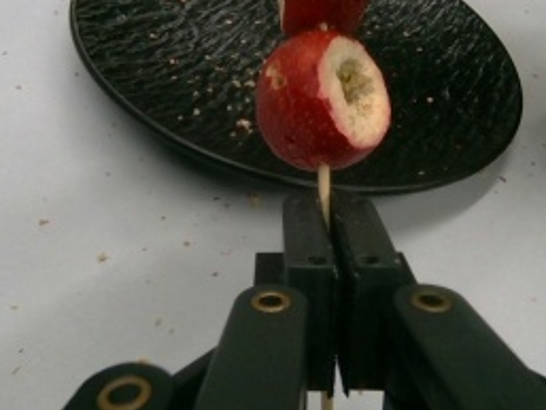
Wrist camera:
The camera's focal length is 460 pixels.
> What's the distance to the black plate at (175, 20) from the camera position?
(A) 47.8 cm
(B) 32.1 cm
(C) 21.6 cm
C
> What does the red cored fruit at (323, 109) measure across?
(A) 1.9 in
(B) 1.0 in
B
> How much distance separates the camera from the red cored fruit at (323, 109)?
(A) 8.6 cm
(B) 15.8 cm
A
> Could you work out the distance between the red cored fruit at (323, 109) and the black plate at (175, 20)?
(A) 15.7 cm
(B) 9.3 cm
A
